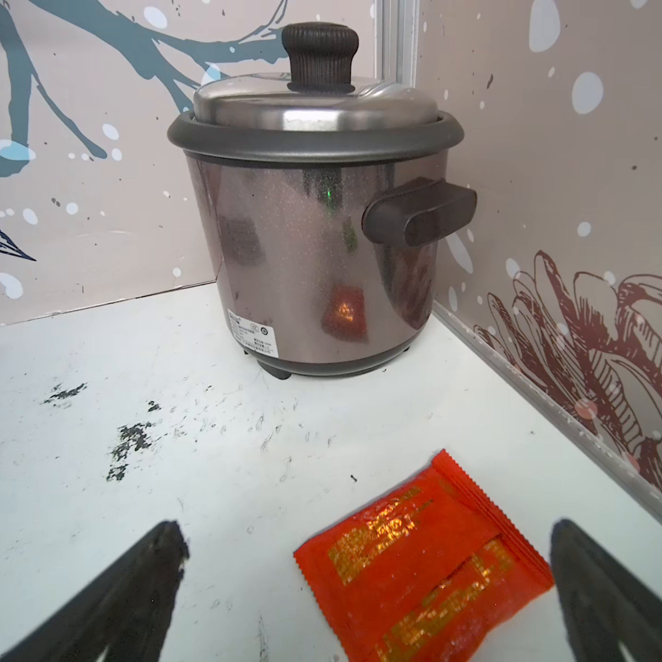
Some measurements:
The orange packet located at (423, 564) right of the gripper? (Y/N) Y
What is the depth gap between the gripper fingertips and the orange packet located at (423, 564), along the approach direction only (cm)? Just the number. 5.5
In the eye-in-hand camera, how far vertically is the orange packet located at (423, 564) from the gripper's approach line (cm)? down: 9.4
